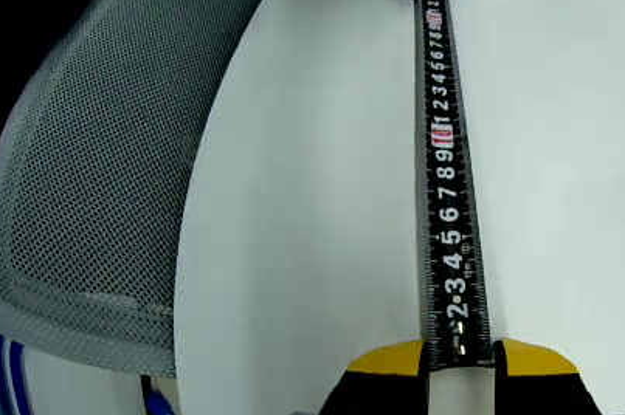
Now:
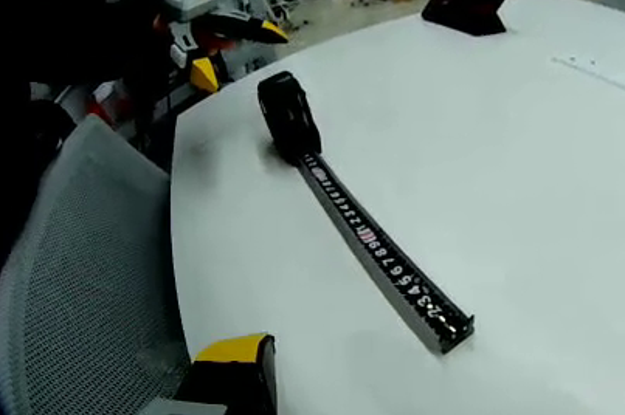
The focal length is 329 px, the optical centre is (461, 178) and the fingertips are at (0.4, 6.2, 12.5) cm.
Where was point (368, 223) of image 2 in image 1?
[455, 119]
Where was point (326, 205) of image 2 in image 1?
[418, 64]
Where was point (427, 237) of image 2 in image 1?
[513, 167]
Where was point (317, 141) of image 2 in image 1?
out of view
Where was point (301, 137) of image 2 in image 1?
out of view
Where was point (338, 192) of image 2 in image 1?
[443, 54]
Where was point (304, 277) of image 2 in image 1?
[343, 151]
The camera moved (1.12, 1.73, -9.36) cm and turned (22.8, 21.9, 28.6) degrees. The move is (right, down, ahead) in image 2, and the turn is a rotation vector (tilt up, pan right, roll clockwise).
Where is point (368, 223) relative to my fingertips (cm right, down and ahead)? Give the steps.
Same point in image 1: (455, 119)
Lens distortion: small
Without the rotation = (455, 119) rotated by (-22.8, -21.9, -28.6) degrees = (328, 294)
Disparity in y = 294 − 223 = 71 px
Pixels from centre = 294 − 178 = 116 px
Depth = (focal length × move down − pixels from centre × move ahead) ÷ disparity = (329 × 1.73 − 116 × (-9.36)) ÷ 71 = (569.17 − (-1085.76)) ÷ 71 = 1654.93 ÷ 71 = 23.3 cm
Right of the camera ≈ -6.9 cm
Down from the camera ≈ 3.3 cm
Offset = (right, down, depth) − fingertips = (-6.9, 3.3, 23.3) − (0.4, 6.2, 12.5) = (-7.3, -2.9, 10.8) cm
Between the fingers? no
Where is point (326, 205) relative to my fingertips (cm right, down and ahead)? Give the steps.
Same point in image 1: (418, 64)
Lens distortion: too large to triangulate
Depth ≈ 26.1 cm
Right of the camera ≈ -11.4 cm
Down from the camera ≈ 2.2 cm
Offset = (right, down, depth) − fingertips = (-11.4, 2.2, 26.1) − (0.4, 6.2, 12.5) = (-11.8, -4.0, 13.6) cm
Between the fingers? no
